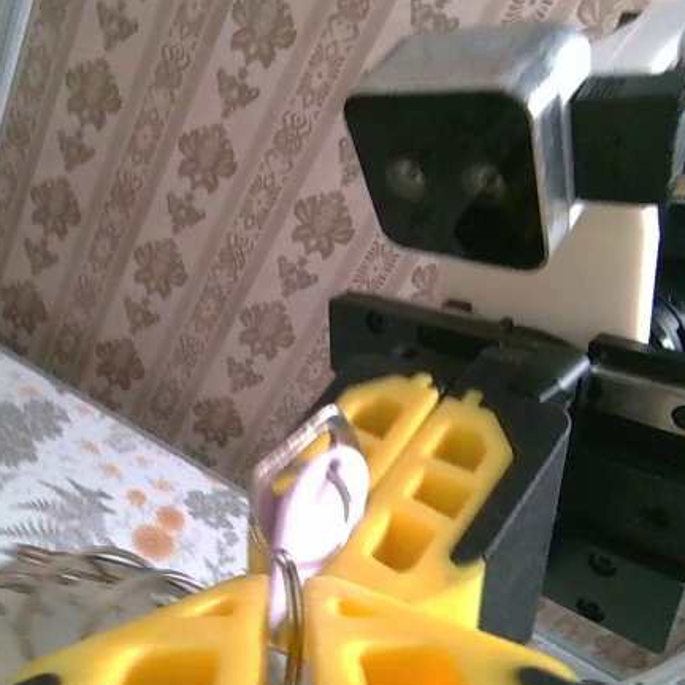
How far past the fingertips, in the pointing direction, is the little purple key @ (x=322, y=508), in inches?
0.7
